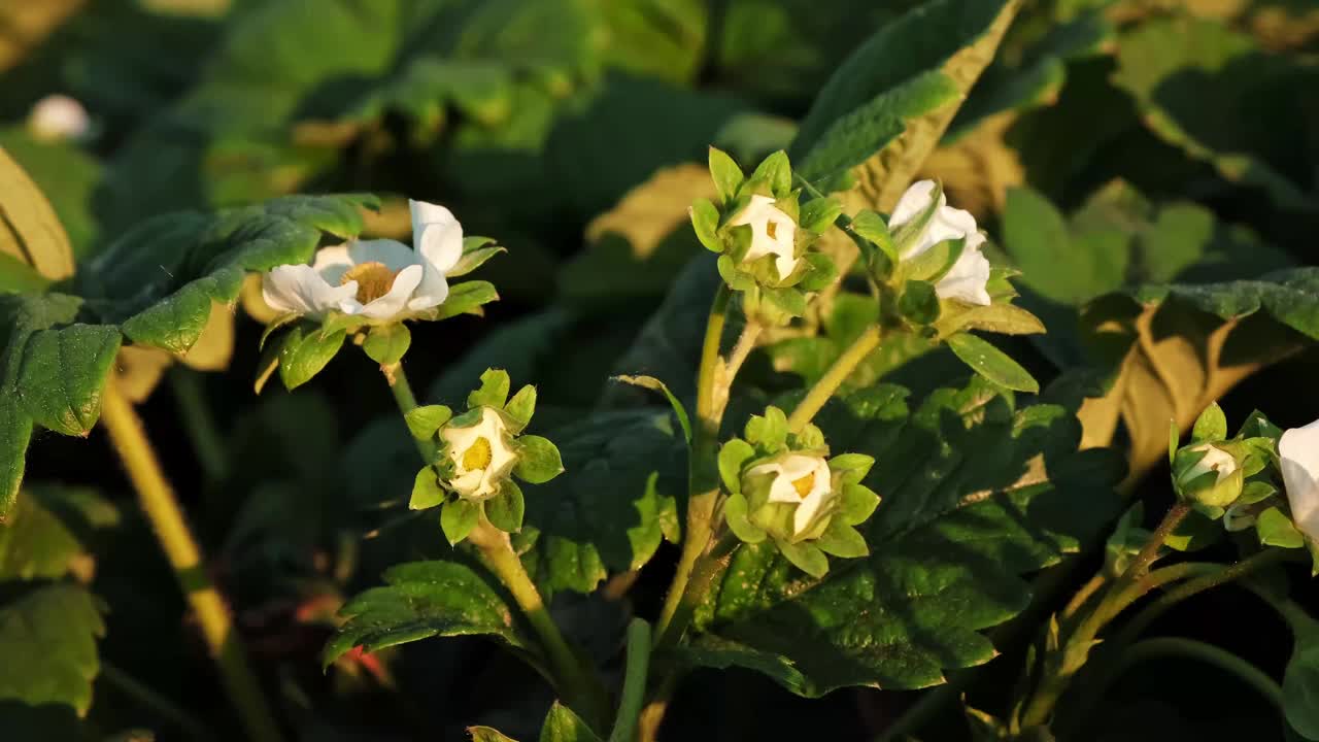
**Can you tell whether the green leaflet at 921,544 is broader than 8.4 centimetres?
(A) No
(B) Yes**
(A)

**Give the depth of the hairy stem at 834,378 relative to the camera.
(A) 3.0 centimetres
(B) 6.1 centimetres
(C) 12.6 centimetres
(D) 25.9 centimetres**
(D)

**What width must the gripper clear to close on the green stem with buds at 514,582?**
0.3 centimetres

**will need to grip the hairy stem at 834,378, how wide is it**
0.3 centimetres

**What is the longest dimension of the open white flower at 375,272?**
2.6 centimetres

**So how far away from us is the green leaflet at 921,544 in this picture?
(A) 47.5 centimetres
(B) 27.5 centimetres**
(B)

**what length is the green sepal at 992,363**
1.3 centimetres

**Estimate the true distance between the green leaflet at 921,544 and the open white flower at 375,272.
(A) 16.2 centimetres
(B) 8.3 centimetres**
(B)

